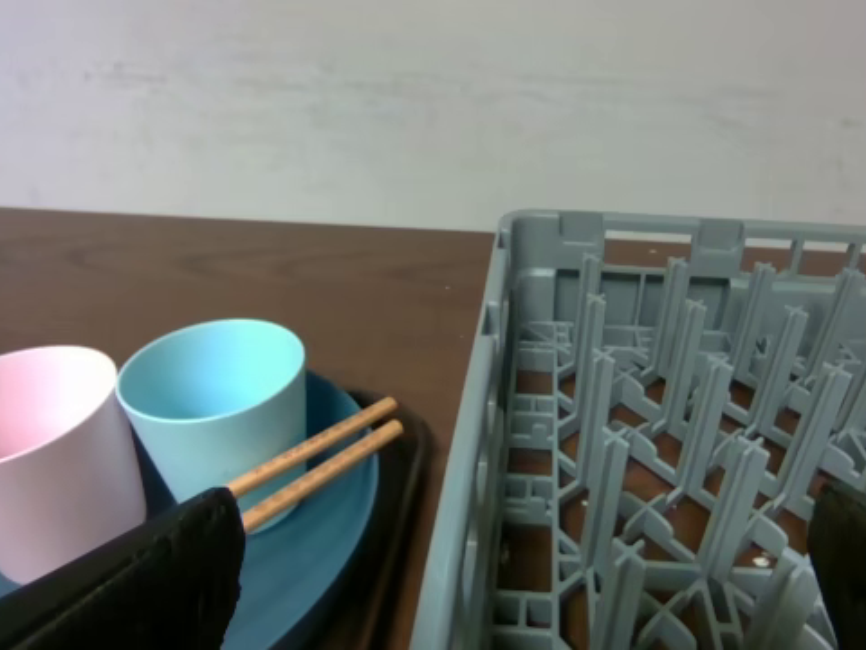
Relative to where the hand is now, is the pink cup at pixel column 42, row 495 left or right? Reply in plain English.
From the hand's current position, the pink cup at pixel column 42, row 495 is to the left.
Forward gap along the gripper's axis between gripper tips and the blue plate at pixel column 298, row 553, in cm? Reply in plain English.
Along the gripper's pointing direction, the blue plate at pixel column 298, row 553 lies ahead of the fingertips by 13.2 cm.
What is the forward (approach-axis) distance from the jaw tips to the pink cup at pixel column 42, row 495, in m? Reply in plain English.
Along the gripper's pointing direction, the pink cup at pixel column 42, row 495 lies ahead of the fingertips by 0.101 m.
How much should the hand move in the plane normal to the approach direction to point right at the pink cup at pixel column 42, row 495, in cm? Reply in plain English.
In the tool frame, pointing the fingers straight at the pink cup at pixel column 42, row 495 calls for a shift of 18.0 cm to the left and 8.1 cm down.
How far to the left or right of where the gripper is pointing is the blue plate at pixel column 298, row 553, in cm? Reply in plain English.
The side offset from the fingertips to the blue plate at pixel column 298, row 553 works out to 10.2 cm to the left.
